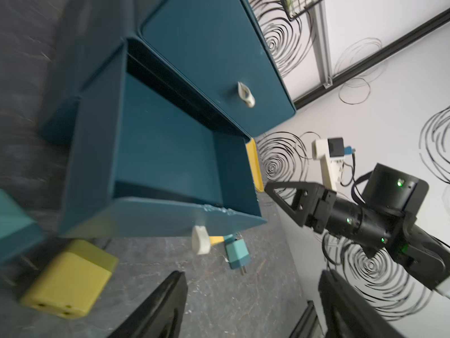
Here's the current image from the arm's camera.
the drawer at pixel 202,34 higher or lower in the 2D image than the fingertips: higher
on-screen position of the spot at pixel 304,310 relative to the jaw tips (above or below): below
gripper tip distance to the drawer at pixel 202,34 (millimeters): 165
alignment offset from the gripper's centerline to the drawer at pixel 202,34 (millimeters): left 39; up 111
